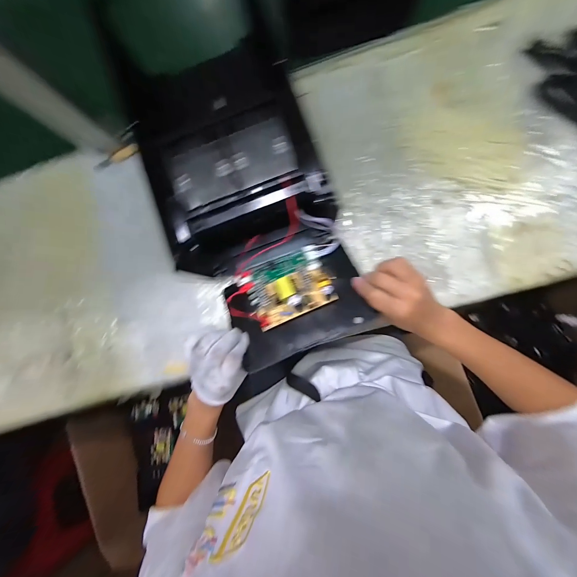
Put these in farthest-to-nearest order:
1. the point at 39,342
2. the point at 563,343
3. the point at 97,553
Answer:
the point at 97,553
the point at 563,343
the point at 39,342

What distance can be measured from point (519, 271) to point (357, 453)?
33.8 cm

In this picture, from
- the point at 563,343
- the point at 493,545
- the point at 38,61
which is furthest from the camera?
the point at 563,343

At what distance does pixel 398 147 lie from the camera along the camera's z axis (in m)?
0.404

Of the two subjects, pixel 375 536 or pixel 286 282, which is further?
pixel 286 282

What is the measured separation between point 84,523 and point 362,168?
1367mm

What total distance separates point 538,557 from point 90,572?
112.8cm

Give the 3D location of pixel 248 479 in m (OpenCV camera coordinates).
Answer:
(-0.044, 0.212, 0.294)

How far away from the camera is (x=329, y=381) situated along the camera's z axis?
45.8 centimetres

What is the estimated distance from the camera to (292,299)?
32.4 centimetres

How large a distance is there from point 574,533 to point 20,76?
25.14 inches

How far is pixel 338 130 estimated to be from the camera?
40.3cm

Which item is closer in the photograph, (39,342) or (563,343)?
(39,342)

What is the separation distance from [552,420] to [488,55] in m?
0.493

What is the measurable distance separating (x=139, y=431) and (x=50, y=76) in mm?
1004

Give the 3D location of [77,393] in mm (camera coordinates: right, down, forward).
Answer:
(-338, 169, 424)

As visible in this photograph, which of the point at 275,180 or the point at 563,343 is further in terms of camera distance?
the point at 563,343

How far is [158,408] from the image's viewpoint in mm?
949

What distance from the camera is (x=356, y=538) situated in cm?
19.2

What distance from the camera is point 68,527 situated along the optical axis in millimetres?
872

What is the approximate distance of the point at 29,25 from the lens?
0.283 metres

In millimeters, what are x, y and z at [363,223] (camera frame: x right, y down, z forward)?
(114, -100, 403)

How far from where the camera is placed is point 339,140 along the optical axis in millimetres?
404
